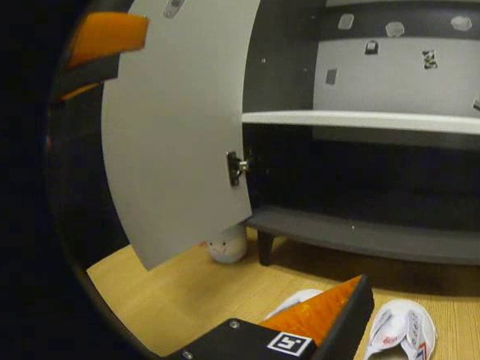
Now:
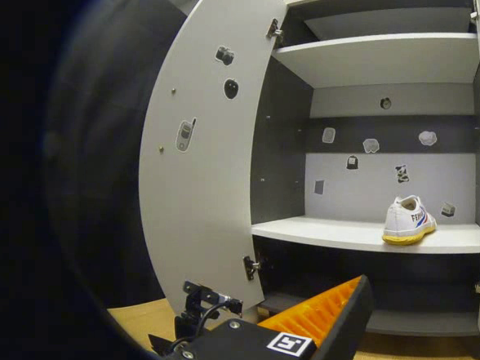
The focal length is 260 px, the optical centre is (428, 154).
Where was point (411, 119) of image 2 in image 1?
[442, 5]
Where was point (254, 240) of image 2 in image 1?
[244, 131]
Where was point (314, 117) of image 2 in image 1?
[331, 6]
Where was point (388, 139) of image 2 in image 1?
[415, 23]
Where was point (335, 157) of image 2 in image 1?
[352, 43]
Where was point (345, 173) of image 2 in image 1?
[362, 59]
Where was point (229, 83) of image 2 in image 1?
out of view
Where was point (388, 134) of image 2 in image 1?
[416, 18]
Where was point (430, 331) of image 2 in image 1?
[460, 251]
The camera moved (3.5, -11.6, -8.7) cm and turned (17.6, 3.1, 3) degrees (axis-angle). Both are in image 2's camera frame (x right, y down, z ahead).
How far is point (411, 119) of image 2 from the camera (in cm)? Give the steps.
Same point in image 1: (442, 5)
Lens distortion: too large to triangulate
Depth by eye ≈ 73.7 cm
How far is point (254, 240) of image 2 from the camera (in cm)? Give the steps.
Same point in image 1: (244, 131)
Lens distortion: too large to triangulate
Depth by eye ≈ 42.6 cm
